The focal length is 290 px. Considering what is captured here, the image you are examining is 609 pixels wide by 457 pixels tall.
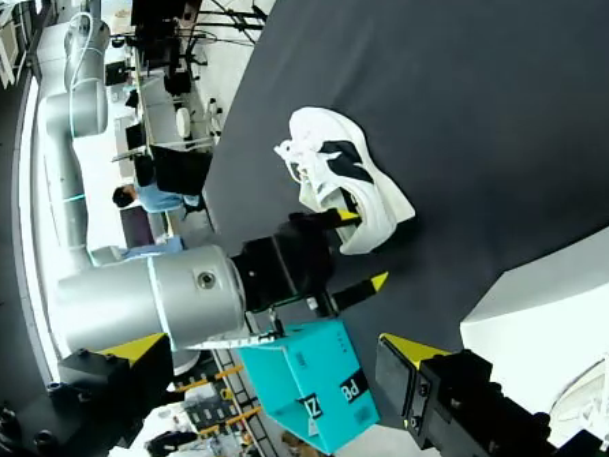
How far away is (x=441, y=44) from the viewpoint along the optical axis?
0.934ft

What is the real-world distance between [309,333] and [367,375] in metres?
0.17

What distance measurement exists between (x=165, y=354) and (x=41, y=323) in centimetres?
337.2

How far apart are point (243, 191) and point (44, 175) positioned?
12.158 ft

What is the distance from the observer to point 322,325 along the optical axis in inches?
25.06

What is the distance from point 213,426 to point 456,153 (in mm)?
2992

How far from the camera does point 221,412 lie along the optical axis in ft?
8.00

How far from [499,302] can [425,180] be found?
20.7 centimetres

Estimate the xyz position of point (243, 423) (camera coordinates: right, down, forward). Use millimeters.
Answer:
(-583, 2048, 2471)

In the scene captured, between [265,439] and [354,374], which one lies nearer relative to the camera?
[354,374]

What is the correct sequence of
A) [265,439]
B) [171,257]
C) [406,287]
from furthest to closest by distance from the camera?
[265,439] > [406,287] > [171,257]

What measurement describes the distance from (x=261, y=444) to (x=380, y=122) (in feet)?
13.08

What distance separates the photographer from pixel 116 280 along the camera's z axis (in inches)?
8.42

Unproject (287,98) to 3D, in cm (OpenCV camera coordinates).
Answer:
(-3.2, -28.0, 57.9)

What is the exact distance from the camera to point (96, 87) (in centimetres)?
48.7

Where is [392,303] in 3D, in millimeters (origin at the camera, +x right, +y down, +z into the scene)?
(157, 131, 482)

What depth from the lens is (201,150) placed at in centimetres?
343.2

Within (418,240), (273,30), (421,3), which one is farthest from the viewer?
(273,30)

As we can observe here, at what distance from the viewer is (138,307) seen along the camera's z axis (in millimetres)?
208

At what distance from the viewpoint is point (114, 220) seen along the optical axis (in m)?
2.97

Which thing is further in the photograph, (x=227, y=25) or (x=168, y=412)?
(x=168, y=412)

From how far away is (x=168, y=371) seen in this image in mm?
94

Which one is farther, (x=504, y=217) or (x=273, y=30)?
(x=273, y=30)
